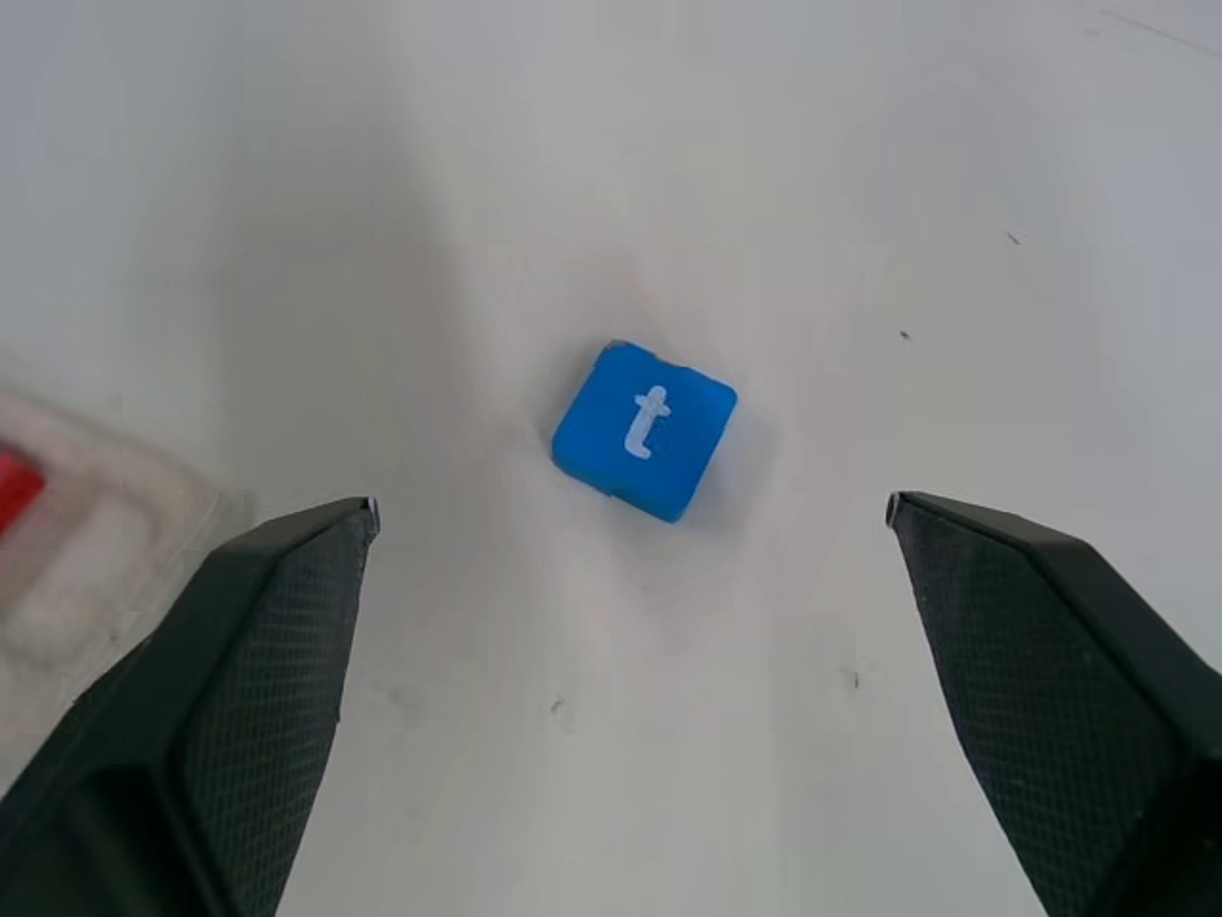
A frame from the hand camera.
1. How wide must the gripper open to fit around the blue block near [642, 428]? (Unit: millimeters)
35 mm
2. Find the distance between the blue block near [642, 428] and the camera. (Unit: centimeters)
17.8 cm
